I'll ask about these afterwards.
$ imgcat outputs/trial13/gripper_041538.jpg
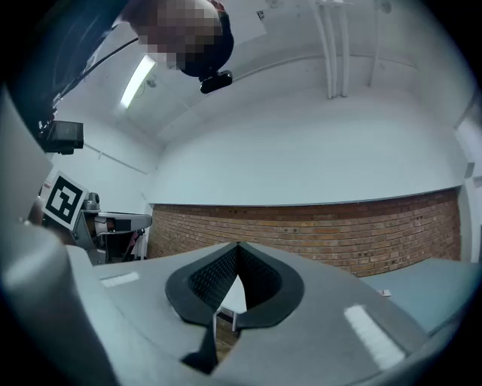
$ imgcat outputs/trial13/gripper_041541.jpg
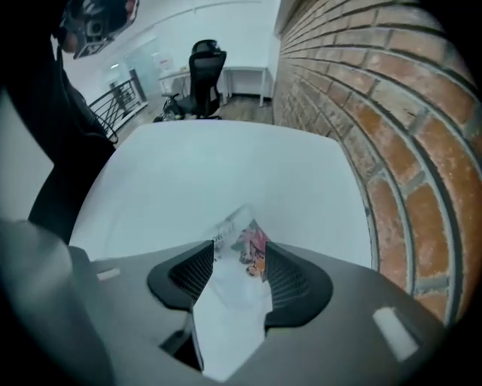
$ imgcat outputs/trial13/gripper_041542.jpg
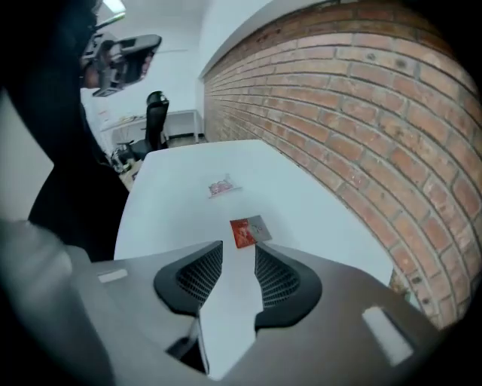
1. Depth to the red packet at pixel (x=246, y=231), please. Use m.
0.21 metres.
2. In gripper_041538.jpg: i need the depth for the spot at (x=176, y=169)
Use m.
1.95 metres.
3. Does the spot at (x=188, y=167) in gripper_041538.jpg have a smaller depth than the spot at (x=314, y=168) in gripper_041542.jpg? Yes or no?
No.
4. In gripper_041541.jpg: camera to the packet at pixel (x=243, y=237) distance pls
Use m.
0.12 metres.
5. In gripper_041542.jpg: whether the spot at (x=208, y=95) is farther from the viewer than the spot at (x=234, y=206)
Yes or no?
Yes.
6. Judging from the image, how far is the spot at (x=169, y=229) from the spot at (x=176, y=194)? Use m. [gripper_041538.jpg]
0.68 metres.
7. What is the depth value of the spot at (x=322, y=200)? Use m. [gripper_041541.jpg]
0.14 metres.
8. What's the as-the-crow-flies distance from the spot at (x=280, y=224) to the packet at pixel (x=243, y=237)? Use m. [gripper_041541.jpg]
0.05 metres.
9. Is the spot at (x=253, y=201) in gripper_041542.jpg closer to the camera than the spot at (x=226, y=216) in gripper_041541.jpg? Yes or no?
No.
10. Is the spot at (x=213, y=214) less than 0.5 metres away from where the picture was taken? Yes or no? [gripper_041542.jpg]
Yes.
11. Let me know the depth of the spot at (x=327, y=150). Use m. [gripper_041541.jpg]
0.19 metres.
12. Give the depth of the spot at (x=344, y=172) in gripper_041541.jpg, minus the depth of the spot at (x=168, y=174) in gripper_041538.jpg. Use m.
-1.90 metres.
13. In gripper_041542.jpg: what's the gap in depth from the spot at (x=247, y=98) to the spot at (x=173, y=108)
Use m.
1.36 metres.
